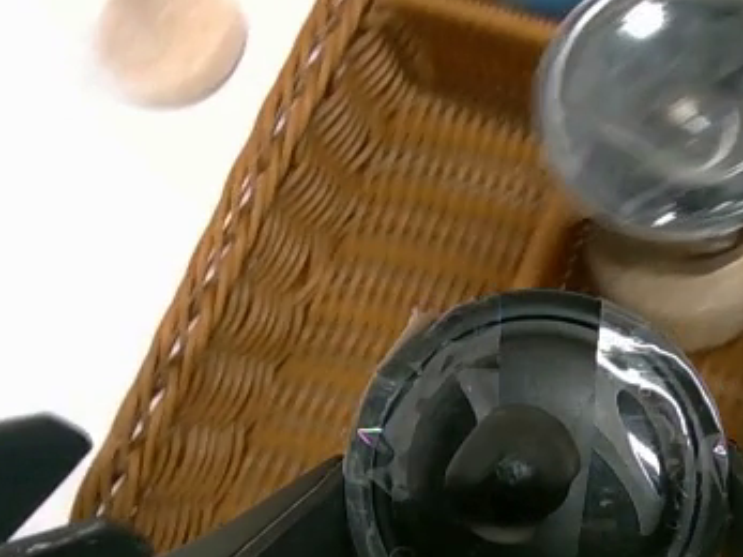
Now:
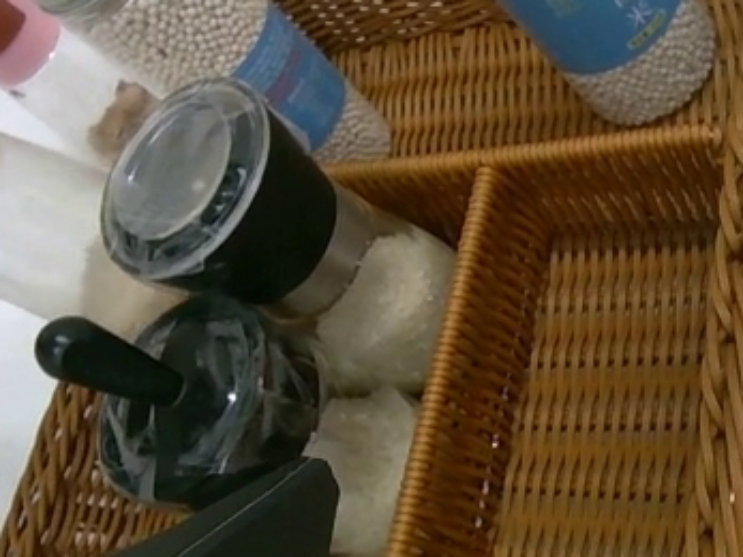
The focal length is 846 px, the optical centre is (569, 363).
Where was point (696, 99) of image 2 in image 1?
out of view
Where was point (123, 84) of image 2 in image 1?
out of view
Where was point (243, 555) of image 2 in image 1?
on the gripper
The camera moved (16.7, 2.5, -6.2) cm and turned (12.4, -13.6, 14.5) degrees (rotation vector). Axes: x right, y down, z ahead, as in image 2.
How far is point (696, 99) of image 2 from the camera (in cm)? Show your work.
Same point in image 1: out of view, so can't triangulate
Depth by eye ≈ 33.1 cm
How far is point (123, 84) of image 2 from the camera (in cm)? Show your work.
Same point in image 1: out of view, so can't triangulate
Depth by eye ≈ 46.5 cm
